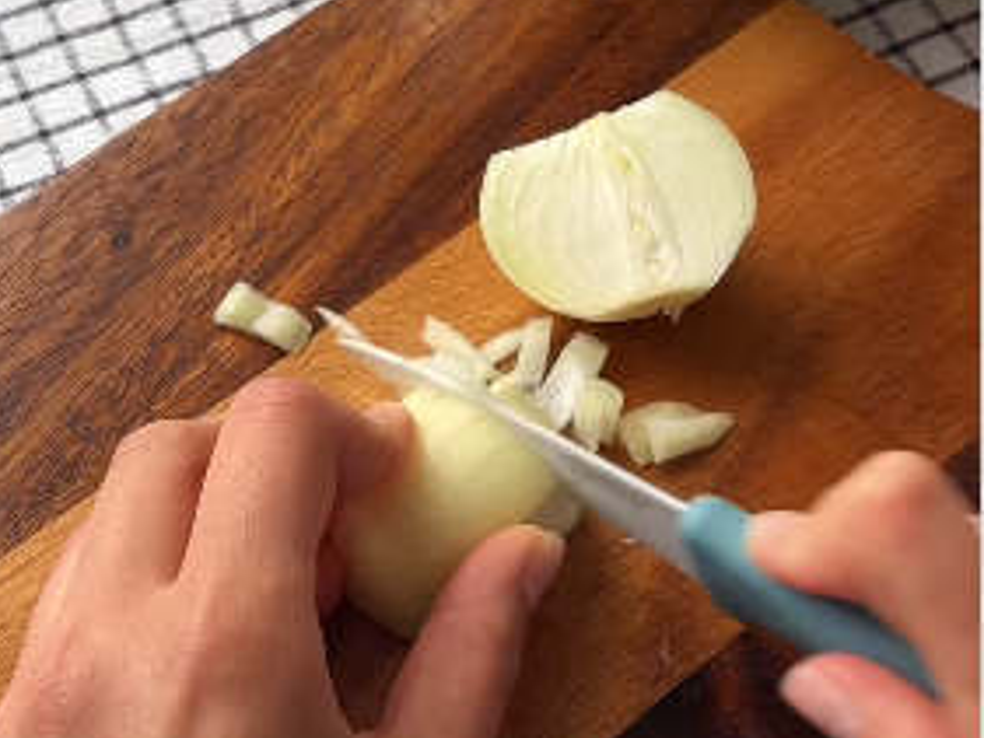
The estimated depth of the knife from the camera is 669 millimetres.
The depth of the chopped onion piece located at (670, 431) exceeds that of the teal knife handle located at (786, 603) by 146 millimetres.
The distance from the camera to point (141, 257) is 803 millimetres.
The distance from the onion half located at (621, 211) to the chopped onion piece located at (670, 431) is 61 millimetres.
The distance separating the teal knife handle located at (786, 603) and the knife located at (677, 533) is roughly 60 millimetres.
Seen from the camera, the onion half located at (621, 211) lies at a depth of 781 millimetres.
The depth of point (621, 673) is 726 millimetres.
